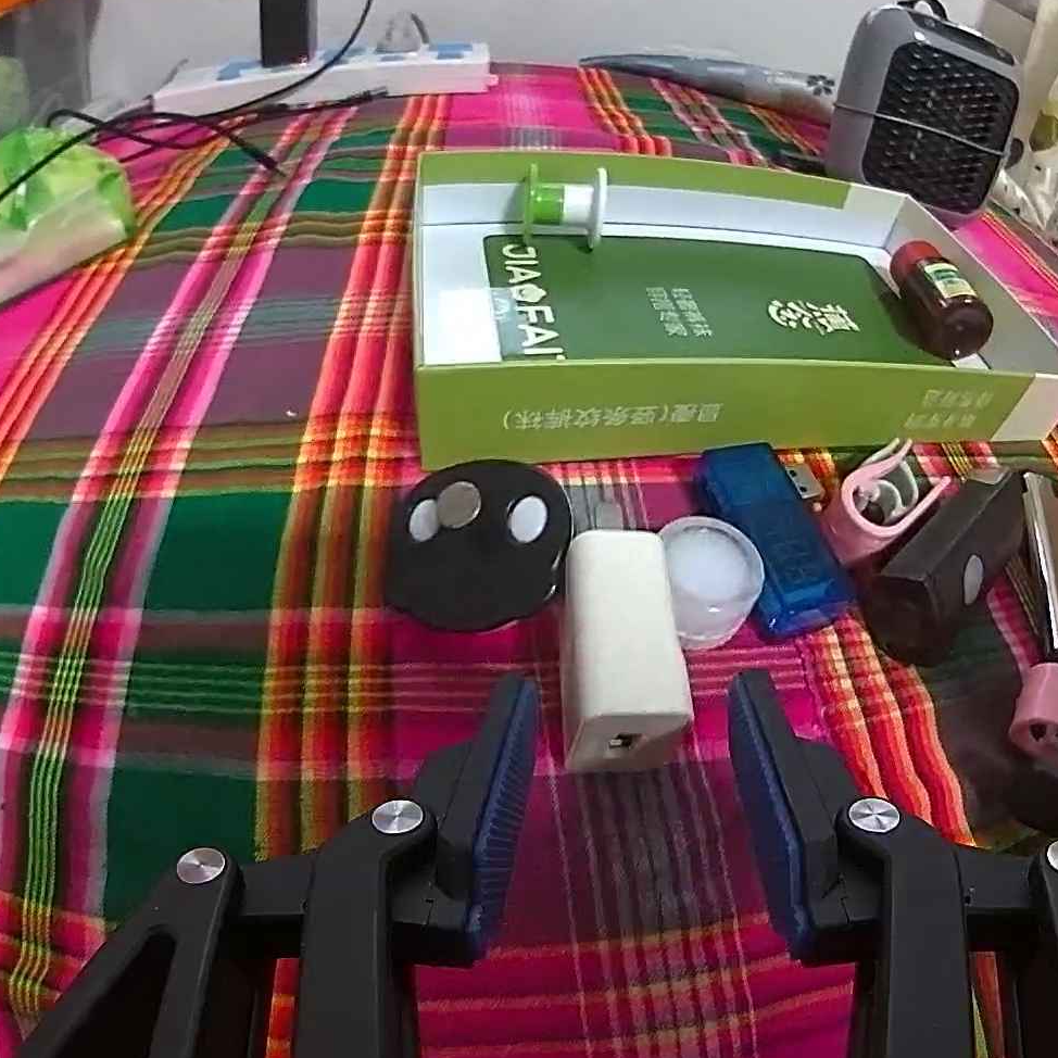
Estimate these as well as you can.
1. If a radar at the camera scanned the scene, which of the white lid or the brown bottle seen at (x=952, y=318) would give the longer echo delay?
The brown bottle
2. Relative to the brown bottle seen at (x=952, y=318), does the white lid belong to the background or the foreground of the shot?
The foreground
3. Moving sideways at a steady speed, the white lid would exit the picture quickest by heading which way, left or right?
Right
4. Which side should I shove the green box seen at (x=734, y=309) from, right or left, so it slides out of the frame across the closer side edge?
Left
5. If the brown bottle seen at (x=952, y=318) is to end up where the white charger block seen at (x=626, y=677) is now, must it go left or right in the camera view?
Left
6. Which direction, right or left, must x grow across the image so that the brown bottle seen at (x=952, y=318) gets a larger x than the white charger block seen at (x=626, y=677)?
Right
